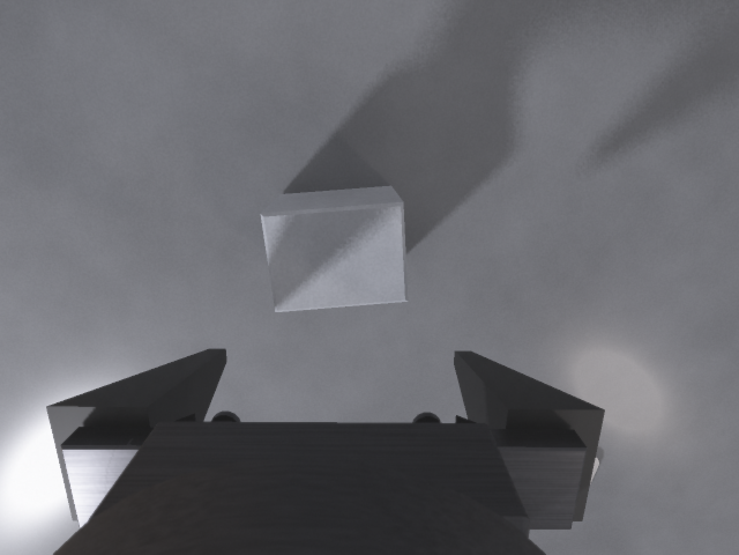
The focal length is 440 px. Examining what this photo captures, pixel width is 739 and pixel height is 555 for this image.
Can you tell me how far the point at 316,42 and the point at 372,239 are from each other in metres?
0.071

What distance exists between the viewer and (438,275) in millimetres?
172

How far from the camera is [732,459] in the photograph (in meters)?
0.207

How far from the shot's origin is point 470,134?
155 millimetres

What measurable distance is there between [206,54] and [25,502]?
20.7 centimetres

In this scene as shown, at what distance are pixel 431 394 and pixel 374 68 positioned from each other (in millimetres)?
129

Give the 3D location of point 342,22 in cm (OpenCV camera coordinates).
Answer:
(-0.9, -8.2, 14.3)

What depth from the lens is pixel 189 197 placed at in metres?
0.158

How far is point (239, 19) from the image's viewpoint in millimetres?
141

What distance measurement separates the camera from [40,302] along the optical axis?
0.168 meters

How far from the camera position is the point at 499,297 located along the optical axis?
0.576 feet

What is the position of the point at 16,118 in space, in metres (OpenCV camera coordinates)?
(-0.118, -0.053, 0.148)

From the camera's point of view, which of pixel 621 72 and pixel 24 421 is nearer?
pixel 621 72

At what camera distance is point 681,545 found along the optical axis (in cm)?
22.3

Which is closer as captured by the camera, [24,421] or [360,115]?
[360,115]

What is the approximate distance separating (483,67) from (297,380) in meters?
0.137

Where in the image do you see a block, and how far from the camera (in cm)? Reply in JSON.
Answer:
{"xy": [336, 249], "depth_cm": 12.6}
